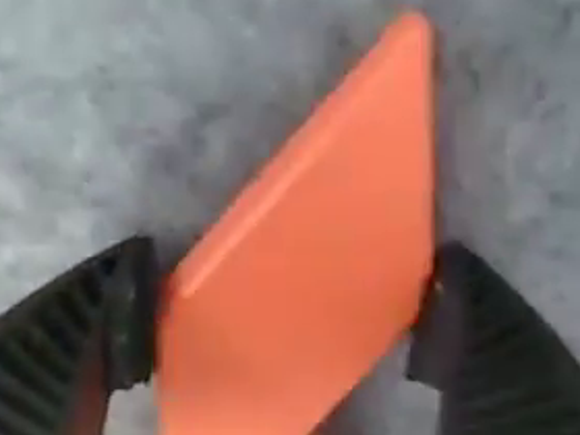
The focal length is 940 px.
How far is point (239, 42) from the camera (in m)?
0.118
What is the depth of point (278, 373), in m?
0.114
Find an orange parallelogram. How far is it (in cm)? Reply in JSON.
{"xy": [299, 288], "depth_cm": 11.2}
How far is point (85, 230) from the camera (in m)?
0.123
